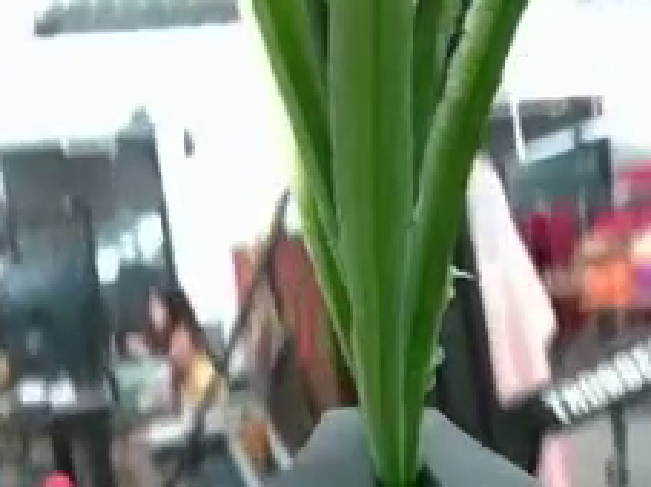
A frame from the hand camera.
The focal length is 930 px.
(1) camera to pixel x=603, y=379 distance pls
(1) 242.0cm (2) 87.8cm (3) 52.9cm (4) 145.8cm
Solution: 3
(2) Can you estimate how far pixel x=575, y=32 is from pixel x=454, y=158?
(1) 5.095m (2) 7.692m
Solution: 1
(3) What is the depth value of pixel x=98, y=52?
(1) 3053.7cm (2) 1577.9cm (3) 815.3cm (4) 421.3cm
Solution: 4
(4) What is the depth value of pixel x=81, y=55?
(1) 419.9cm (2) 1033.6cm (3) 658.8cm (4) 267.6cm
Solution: 1
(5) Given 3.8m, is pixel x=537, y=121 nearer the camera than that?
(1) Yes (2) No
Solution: 2
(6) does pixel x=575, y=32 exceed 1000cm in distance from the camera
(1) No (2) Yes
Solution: 1
